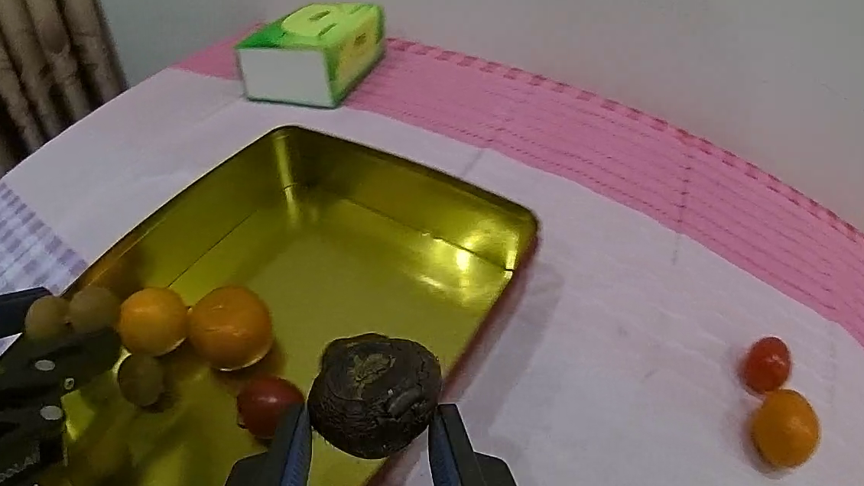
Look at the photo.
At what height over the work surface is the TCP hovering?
73 millimeters
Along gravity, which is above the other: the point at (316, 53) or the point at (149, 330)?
The point at (316, 53)
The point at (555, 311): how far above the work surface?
0 millimeters
